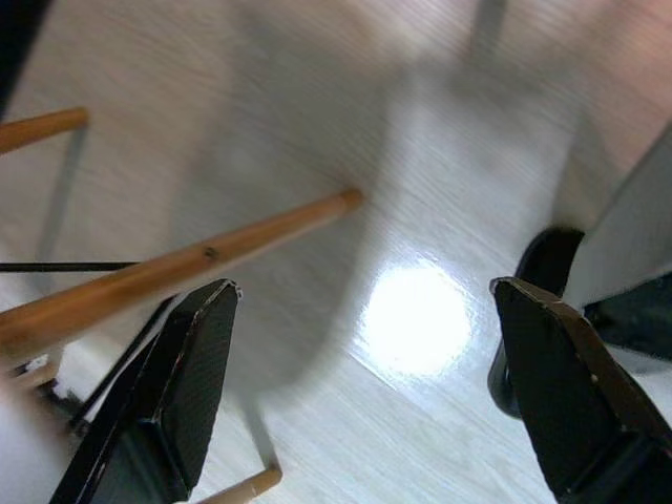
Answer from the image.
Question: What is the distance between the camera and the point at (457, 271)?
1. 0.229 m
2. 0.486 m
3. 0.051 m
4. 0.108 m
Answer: 2

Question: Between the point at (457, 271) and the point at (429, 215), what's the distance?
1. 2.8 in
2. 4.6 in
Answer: 1

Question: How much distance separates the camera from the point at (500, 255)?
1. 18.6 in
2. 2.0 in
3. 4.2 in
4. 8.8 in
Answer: 1

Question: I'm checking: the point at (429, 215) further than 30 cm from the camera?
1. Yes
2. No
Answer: 1

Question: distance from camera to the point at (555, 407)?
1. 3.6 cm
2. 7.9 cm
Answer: 2

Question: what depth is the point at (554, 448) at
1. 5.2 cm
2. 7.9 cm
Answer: 2

